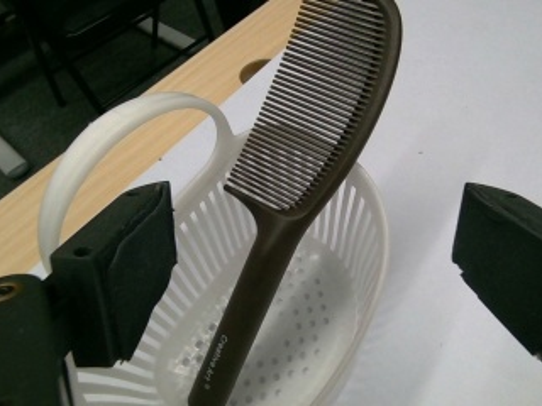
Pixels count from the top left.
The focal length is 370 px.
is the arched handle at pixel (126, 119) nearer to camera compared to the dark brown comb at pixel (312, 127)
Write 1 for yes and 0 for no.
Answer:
1
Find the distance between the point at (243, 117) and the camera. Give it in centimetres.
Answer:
31.2 centimetres
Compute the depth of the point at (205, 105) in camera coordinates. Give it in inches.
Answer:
5.5 inches
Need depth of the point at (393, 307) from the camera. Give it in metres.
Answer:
0.216 metres
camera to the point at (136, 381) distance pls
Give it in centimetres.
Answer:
19.0 centimetres
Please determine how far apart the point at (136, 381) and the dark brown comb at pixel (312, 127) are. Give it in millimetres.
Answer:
154 millimetres
